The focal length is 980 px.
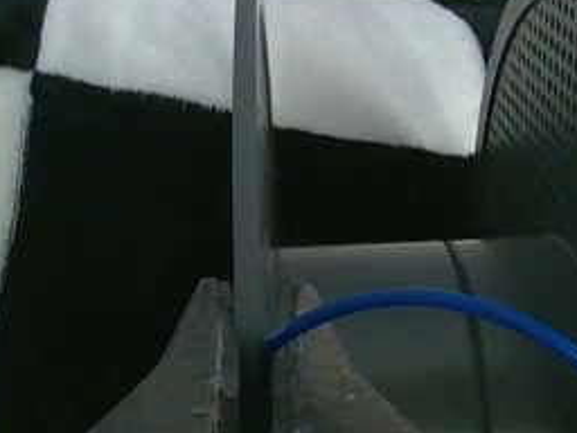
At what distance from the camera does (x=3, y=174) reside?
0.264m

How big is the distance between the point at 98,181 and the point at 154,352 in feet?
0.165

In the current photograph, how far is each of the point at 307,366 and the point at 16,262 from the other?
0.175 meters

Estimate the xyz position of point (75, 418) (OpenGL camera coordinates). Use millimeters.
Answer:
(-58, -55, -266)

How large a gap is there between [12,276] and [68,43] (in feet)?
0.236

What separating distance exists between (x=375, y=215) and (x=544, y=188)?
4.52 inches

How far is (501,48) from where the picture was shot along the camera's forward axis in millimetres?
208

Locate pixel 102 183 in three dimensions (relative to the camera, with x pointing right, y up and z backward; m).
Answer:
(-0.052, 0.009, -0.272)

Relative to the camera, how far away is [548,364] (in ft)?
0.538

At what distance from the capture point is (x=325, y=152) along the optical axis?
29.7 centimetres

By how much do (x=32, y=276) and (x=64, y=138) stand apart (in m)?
0.040

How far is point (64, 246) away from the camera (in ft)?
0.873

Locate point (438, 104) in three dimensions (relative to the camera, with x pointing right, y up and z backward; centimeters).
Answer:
(4.8, 3.6, -31.5)

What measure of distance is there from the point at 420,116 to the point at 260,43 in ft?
0.532

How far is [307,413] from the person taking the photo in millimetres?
90

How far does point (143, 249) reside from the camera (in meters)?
0.274

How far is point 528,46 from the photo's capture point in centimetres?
19.4

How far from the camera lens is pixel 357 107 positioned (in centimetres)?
30.6
